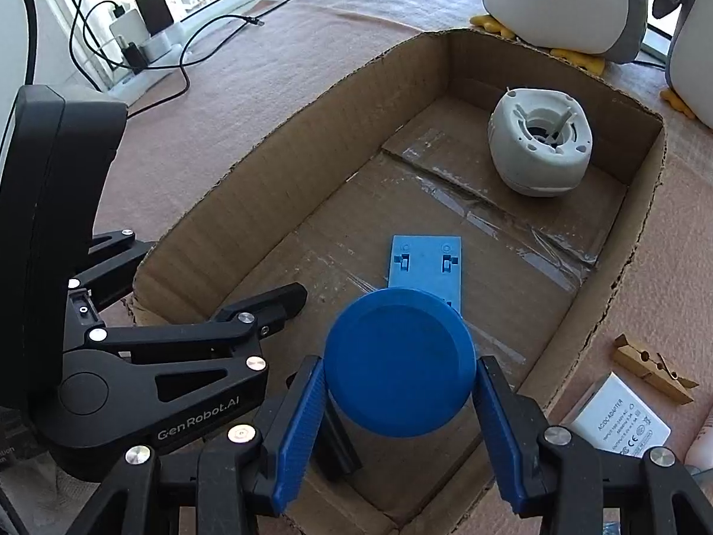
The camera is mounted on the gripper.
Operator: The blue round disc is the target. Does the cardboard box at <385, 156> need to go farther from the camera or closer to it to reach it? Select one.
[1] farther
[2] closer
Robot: 2
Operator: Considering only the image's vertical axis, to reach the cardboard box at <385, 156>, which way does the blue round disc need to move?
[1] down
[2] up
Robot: 2
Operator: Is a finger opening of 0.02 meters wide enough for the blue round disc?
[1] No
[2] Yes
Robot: 1
